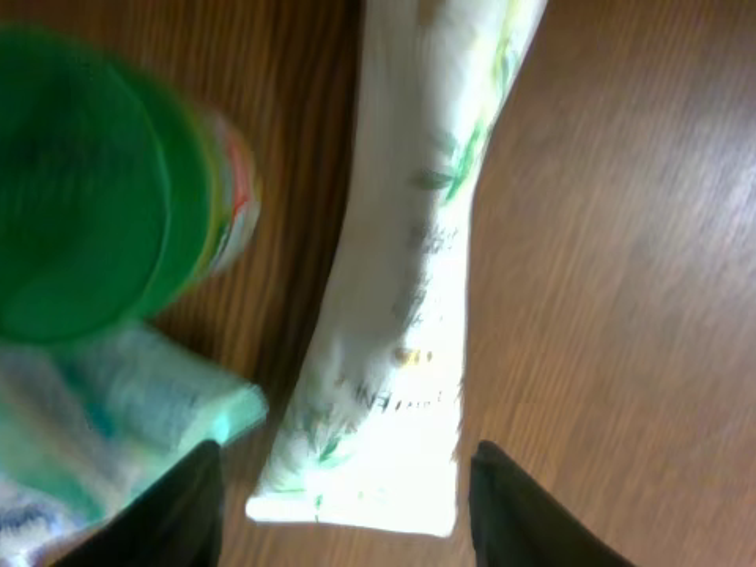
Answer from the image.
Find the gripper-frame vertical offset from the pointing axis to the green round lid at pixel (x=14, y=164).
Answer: up 50 mm
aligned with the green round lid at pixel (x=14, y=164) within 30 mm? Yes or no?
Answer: no
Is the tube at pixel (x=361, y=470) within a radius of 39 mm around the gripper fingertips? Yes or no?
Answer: no
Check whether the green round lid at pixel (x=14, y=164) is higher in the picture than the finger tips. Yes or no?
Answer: yes
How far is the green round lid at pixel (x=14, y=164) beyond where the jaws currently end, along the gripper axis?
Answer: 30 mm
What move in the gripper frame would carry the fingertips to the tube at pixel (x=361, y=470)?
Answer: right 7 mm, down 65 mm and forward 65 mm
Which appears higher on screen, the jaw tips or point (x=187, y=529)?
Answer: the jaw tips
